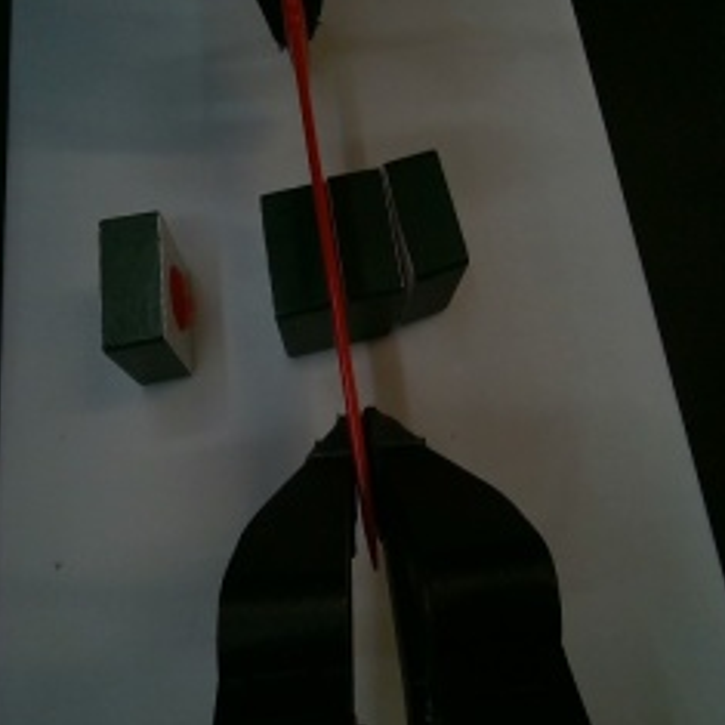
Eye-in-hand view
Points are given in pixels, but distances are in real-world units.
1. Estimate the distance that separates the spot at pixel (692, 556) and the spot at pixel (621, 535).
about 25 mm
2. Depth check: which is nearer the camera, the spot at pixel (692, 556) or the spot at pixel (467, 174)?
the spot at pixel (692, 556)
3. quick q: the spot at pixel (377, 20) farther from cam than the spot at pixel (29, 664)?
yes
